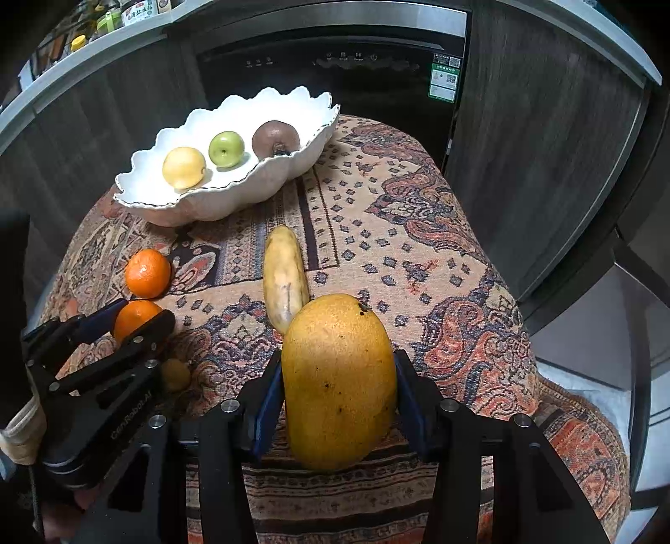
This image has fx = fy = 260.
Need the closer of point (264, 76) and point (184, 167) to the camera. point (184, 167)
Estimate the distance from the camera to point (230, 342). about 0.171 m
From the camera's point of view, which is nearer: point (236, 391) or point (354, 305)? point (354, 305)
Could you tell me how far apart point (322, 463) and point (236, 391) really are? about 0.091 m
Is point (322, 463) located more distant from the camera compared to point (374, 144)? no
